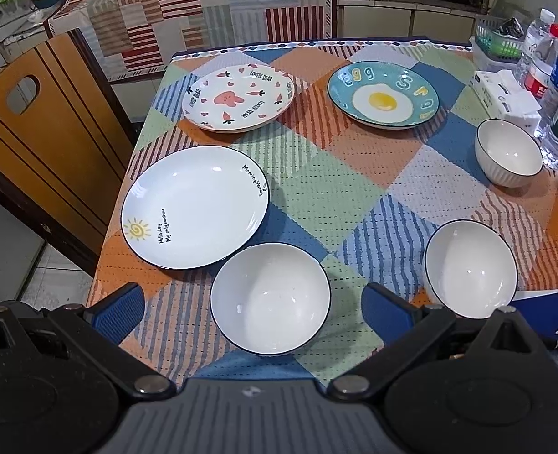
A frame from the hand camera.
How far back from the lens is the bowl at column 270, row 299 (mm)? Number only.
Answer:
376
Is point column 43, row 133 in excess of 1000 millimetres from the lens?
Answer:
no
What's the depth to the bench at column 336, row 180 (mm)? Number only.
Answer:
474
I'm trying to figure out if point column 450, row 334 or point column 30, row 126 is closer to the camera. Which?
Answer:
point column 450, row 334
